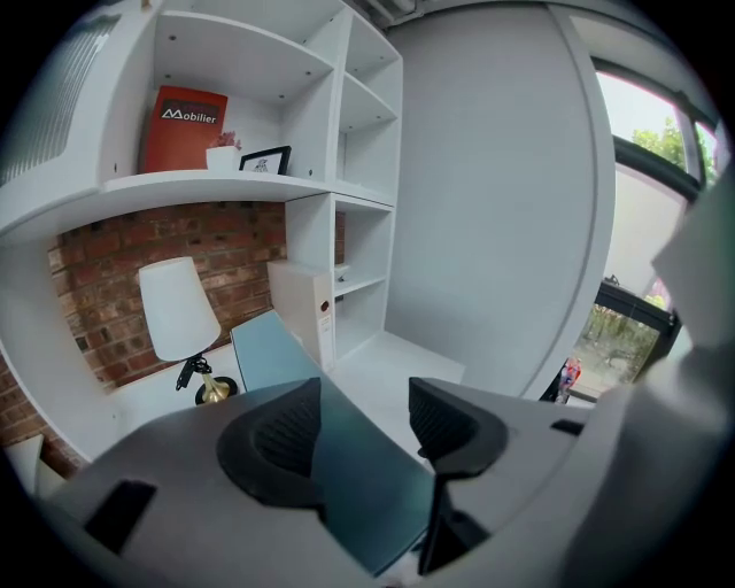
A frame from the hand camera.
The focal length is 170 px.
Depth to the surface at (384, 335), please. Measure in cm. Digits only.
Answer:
71.8
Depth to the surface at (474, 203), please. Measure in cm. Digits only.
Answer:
65.0
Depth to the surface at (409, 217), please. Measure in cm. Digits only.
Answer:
86.4
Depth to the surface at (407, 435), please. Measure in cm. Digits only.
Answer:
34.5
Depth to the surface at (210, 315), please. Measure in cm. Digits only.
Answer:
29.4
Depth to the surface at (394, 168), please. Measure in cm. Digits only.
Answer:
51.0
